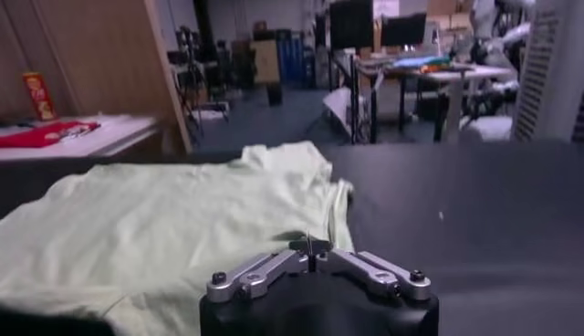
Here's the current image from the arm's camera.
> What's the camera's distance to the spot at (479,76) (m)? Answer in a sentence.
From where the picture was taken, the spot at (479,76) is about 1.36 meters away.
> What's the distance to the spot at (161,150) from the camera position (m)? Answer in a sentence.
The camera depth at the spot at (161,150) is 1.35 meters.
> Judging from the image, how far is the spot at (161,150) from the spot at (479,76) (m)? Answer in a sentence.
Going straight from the spot at (161,150) to the spot at (479,76) covers 1.48 meters.
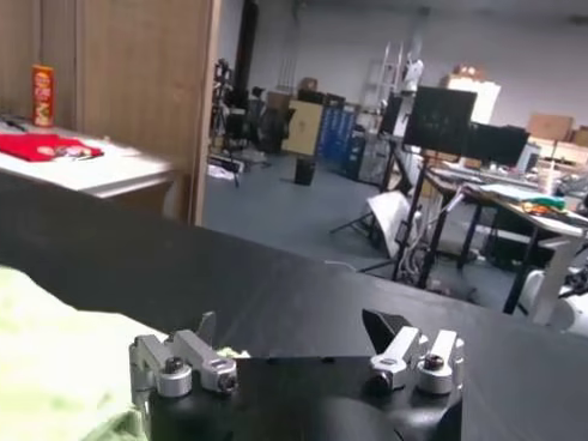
> What's the camera's distance to the spot at (352,32) (m)? Answer in a sentence.
From where the picture was taken, the spot at (352,32) is about 6.55 meters away.
> What's the distance to the spot at (498,40) from the camera position (m)? Answer in a sentence.
The camera depth at the spot at (498,40) is 6.38 meters.
> Judging from the image, how far is the spot at (509,109) from the spot at (317,254) (m)? Answer in a sentence.
Going straight from the spot at (509,109) to the spot at (317,254) covers 5.36 meters.
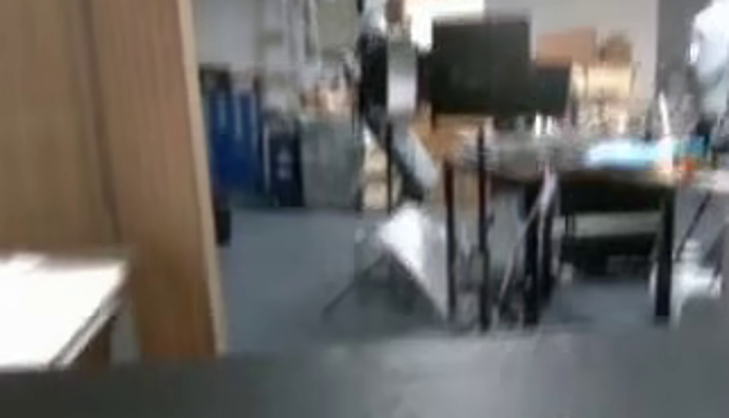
> What's the camera's distance to the spot at (484,166) (m)? Answer in a sentence.
From where the picture was taken, the spot at (484,166) is about 2.54 meters away.
> What's the distance to the spot at (282,219) from the camera position (m)? Answer in a sentence.
The camera depth at the spot at (282,219) is 5.98 meters.
> Judging from the image, how far is the spot at (273,305) from the spot at (612,291) (m)? Answer in a sentence.
Going straight from the spot at (273,305) to the spot at (612,291) covers 1.69 meters.
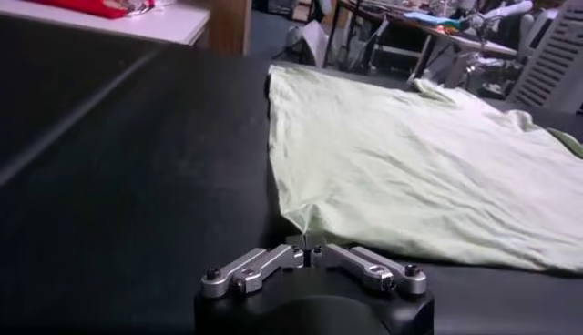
> What's the camera's distance to the spot at (216,255) (m)? Answer in a sentence.
From where the picture was taken, the spot at (216,255) is about 0.22 meters away.
> What's the distance to the spot at (401,104) from the camera position (m)? Answer in a sentence.
The camera depth at the spot at (401,104) is 0.56 meters.
> Judging from the image, how far is the spot at (265,162) from the spot at (129,246) (m)? Answer in a sentence.
Going straight from the spot at (265,162) to the spot at (129,246) covers 0.16 meters.
